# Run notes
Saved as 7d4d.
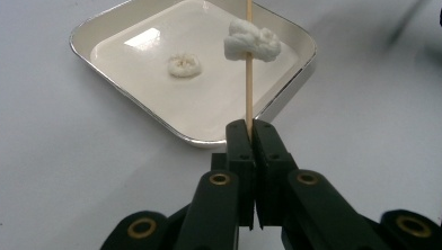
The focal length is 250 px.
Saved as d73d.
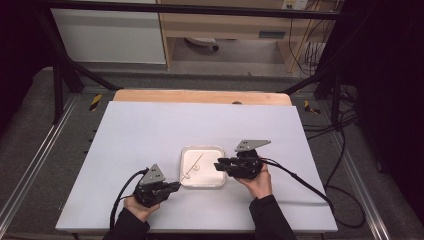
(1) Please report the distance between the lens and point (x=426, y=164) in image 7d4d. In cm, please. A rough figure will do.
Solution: 17
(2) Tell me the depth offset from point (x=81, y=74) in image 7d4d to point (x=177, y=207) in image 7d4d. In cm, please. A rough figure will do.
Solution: -5
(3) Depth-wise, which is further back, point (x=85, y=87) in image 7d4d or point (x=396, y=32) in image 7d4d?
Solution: point (x=396, y=32) in image 7d4d
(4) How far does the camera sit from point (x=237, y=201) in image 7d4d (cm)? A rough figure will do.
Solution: 6
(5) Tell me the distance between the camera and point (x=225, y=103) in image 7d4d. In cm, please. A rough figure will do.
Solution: 18
